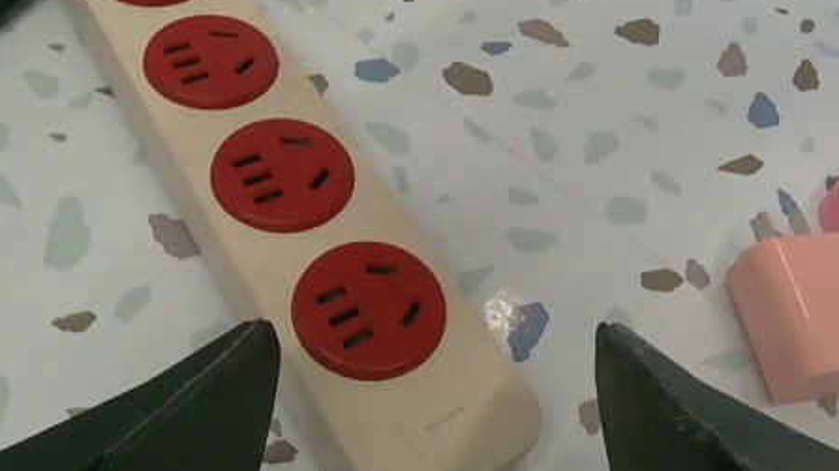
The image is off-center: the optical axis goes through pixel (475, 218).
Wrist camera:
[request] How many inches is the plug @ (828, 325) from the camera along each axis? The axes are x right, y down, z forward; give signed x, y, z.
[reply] (3.8, 1.2, 7.8)
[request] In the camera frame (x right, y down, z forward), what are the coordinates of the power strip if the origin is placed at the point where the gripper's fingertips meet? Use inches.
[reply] (-0.2, 0.7, 0.7)
